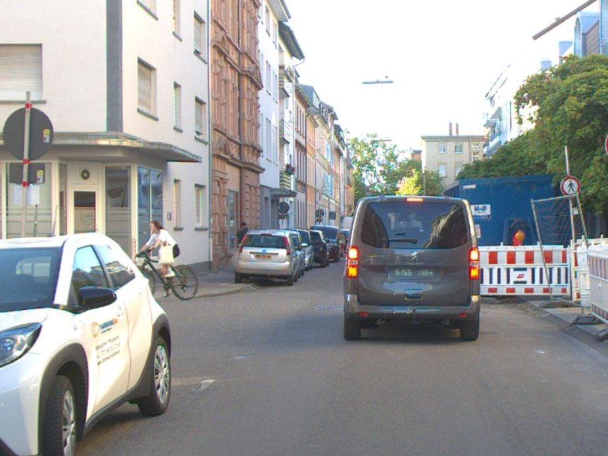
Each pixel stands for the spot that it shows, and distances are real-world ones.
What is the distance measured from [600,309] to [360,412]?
25.6 ft

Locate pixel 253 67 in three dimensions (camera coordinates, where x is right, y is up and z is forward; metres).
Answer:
(-2.27, 6.89, 48.35)

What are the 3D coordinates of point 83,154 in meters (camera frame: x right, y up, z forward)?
(-5.26, 1.68, 26.41)

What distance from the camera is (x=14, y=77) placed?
2678 centimetres

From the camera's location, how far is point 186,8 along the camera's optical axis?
34553mm

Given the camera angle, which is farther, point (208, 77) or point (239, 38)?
point (239, 38)

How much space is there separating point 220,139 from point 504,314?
22.2m

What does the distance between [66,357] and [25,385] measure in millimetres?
534

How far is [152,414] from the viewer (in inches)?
356

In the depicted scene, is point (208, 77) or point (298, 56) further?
point (298, 56)

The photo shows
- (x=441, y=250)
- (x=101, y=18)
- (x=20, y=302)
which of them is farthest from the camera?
(x=101, y=18)

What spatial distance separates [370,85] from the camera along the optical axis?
44358 millimetres

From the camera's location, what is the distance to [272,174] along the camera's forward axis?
2306 inches

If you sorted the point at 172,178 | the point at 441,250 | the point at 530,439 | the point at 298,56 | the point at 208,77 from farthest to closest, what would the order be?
the point at 298,56
the point at 208,77
the point at 172,178
the point at 441,250
the point at 530,439

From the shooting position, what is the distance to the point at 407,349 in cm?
1336

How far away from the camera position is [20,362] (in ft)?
21.1

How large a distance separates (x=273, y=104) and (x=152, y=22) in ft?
98.3

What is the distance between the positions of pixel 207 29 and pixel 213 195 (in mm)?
5631

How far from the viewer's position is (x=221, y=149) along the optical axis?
129ft

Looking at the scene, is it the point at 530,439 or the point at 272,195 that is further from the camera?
the point at 272,195

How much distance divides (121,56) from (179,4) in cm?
771

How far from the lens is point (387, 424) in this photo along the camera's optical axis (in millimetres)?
8210

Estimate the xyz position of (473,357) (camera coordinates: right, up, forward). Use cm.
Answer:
(200, -146, 1243)
